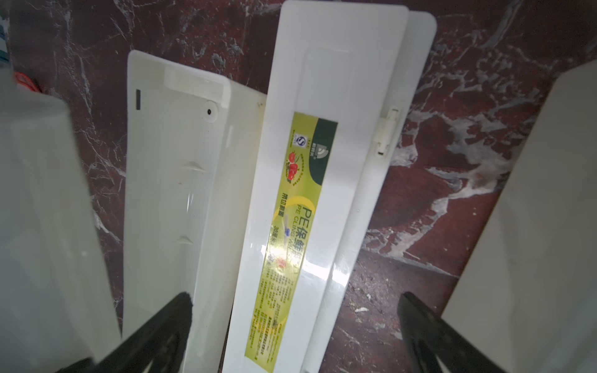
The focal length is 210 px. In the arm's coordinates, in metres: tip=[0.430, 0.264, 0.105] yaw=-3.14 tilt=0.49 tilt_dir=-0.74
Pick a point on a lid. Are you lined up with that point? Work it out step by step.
Lid: pixel (326, 96)
Spot straight below the gripper: (325, 248)
Offset right in the picture: about 0.000 m
Offset up in the picture: about 0.094 m
Picture right, in the arm's axes = (cos(yaw), sin(yaw)) = (cos(-3.14), sin(-3.14)) = (-1.000, -0.002)
Picture up, in the arm's axes = (-sin(yaw), cos(yaw)) = (0.002, -1.000)
Move = offset right * picture right + offset up * picture up = 0.000 * (-1.000, -0.002) + 0.094 * (0.002, -1.000) = (0.000, -0.094) m
New position = tip + move = (0.430, 0.264) + (0.000, -0.094) = (0.430, 0.170) m
Length of the move = sqrt(0.000^2 + (-0.094)^2) = 0.094 m
Lined up (within 0.02 m)? 0.094 >= 0.02, so no
